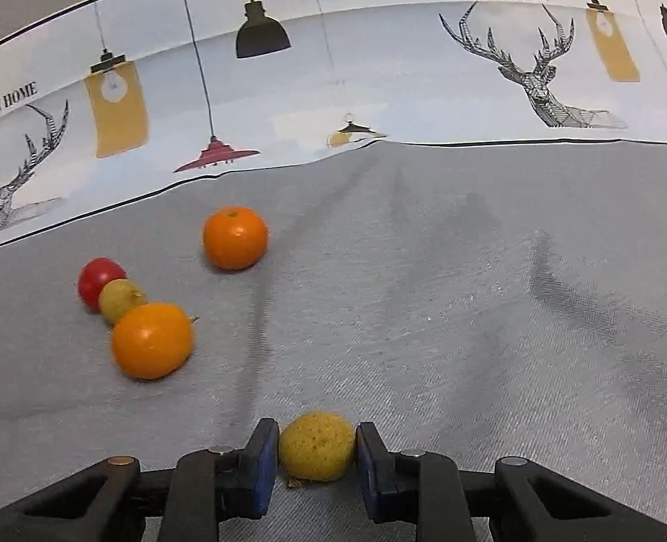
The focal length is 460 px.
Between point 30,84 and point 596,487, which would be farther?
point 30,84

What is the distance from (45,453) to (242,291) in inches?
5.09

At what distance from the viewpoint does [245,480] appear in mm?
92

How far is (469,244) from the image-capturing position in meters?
0.247

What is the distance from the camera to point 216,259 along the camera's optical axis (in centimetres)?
25.5

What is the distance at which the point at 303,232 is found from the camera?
0.882 ft

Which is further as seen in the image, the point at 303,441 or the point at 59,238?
the point at 59,238

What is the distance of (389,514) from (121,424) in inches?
5.19

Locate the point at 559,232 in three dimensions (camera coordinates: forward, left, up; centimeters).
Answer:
(25.1, -13.5, 2.6)

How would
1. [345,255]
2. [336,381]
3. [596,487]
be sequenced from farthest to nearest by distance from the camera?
[345,255], [336,381], [596,487]

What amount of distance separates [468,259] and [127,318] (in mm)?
172

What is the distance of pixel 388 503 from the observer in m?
0.091

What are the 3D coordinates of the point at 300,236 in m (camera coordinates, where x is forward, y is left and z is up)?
(0.266, 0.019, 0.020)

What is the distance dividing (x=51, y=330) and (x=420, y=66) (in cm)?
43.2

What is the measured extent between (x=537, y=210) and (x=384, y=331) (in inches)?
5.78

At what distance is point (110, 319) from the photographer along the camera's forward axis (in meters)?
0.224

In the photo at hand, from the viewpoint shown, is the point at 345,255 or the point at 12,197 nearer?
the point at 345,255

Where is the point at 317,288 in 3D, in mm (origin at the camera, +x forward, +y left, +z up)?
(227, 8, -9)

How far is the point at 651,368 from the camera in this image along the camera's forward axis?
0.532 feet

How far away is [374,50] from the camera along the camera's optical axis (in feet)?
1.486

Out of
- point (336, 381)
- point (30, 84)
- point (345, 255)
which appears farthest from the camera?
point (30, 84)

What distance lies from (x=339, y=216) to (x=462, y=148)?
0.154 meters

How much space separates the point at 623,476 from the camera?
126 millimetres
